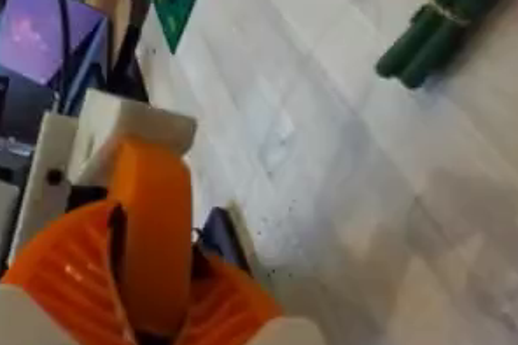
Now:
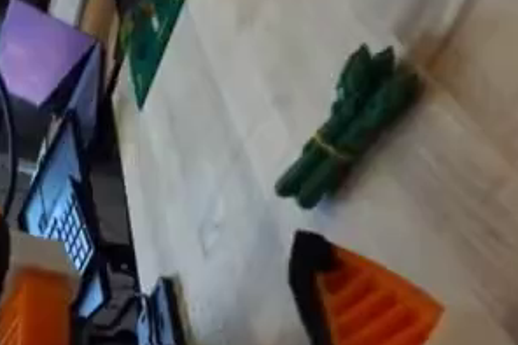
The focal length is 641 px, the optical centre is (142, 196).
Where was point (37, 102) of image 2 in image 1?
[40, 80]
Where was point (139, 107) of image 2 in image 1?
[171, 51]
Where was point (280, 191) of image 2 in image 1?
[382, 71]
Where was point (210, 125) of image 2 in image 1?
[267, 45]
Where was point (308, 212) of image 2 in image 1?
[414, 93]
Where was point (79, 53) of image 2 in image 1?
[83, 31]
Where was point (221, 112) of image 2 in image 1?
[280, 29]
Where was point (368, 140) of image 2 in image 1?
[489, 1]
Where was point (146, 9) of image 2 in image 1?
out of view
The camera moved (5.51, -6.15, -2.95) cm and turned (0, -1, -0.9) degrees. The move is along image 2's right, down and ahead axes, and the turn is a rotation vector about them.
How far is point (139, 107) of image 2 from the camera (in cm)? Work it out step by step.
In image 1: (171, 51)
Lens distortion: small
Without the rotation = (171, 51) rotated by (0, 1, 0.9) degrees = (184, 51)
Shift in y = 51 − 107 = -56 px
Pixels from centre = 51 − 196 = -145 px
Depth = (focal length × move down − pixels from centre × move ahead) ÷ shift = (641 × (-6.15) − (-145) × (-2.95)) ÷ (-56) = (-3942.15 − 427.75) ÷ (-56) = -4369.9 ÷ (-56) = 78.0 cm
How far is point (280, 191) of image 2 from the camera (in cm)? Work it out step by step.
In image 1: (382, 71)
Lens distortion: small
Without the rotation = (382, 71) rotated by (0, 1, 0.9) degrees = (397, 74)
Shift in x = 397 − 280 = 117 px
Pixels from centre = 397 − 142 = 255 px
Depth = (focal length × move right − pixels from centre × move ahead) ÷ shift = (641 × 5.51 − 255 × (-2.95)) ÷ 117 = (3531.91 − (-752.25)) ÷ 117 = 4284.16 ÷ 117 = 36.6 cm
